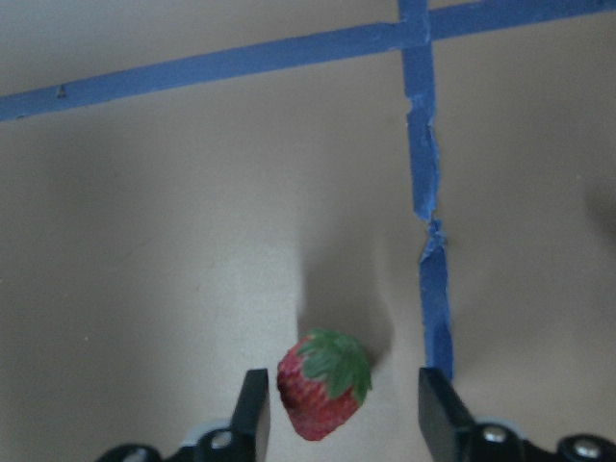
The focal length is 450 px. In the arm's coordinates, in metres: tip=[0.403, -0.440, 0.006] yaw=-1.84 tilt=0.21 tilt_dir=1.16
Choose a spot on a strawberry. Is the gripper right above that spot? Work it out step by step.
Strawberry: pixel (325, 395)
Spot straight below the gripper: (343, 393)
Gap right in the picture: about -0.002 m
Gap up in the picture: about 0.007 m
Picture right, in the arm's axes = (cos(yaw), sin(yaw)) = (cos(-1.84), sin(-1.84)) = (-0.266, -0.964)
Picture up, in the arm's axes = (-sin(yaw), cos(yaw)) = (0.964, -0.266)
Move = gap right * picture right + gap up * picture up = -0.002 * (-0.266, -0.964) + 0.007 * (0.964, -0.266) = (0.007, 0.000) m
Target = tip + move = (0.403, -0.440) + (0.007, 0.000) = (0.410, -0.440) m
Distance to move = sqrt(0.007^2 + 0.000^2) = 0.007 m
Lined up (within 0.02 m)? 0.007 < 0.02, so yes
